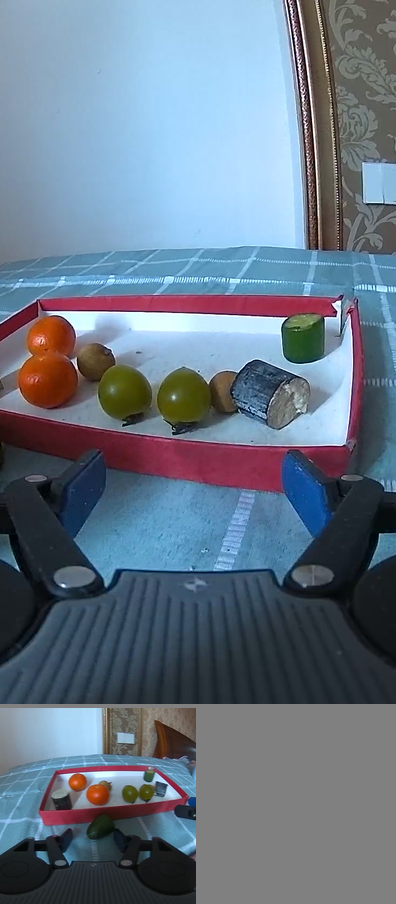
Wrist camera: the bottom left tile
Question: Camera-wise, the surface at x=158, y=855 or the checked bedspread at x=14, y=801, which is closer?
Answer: The surface at x=158, y=855 is the nearer one.

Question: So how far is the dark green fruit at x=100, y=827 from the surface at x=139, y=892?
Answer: Close to 114 mm.

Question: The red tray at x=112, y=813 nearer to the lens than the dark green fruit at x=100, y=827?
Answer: No.

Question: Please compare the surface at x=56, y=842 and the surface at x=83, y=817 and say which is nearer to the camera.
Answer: The surface at x=56, y=842, I think.

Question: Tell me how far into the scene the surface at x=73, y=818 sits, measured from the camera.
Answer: It's roughly 174 mm from the lens.

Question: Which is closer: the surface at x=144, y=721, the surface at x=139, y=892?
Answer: The surface at x=139, y=892, I think.

